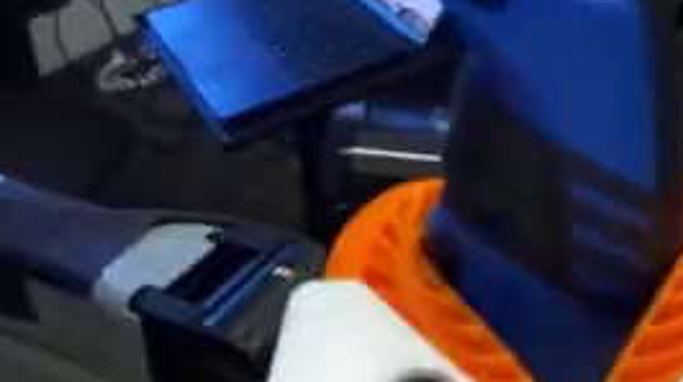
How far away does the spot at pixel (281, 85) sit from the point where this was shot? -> 102.9 centimeters
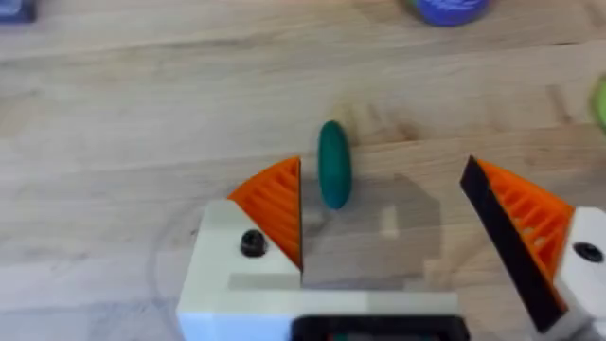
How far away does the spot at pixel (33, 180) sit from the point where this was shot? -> 38.6 centimeters
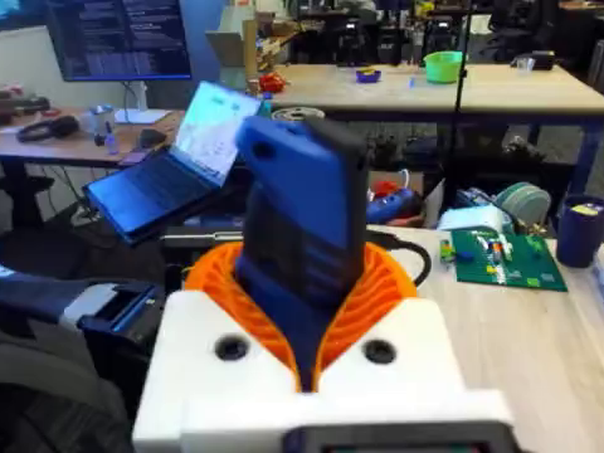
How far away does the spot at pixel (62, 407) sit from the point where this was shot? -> 163.4 centimeters
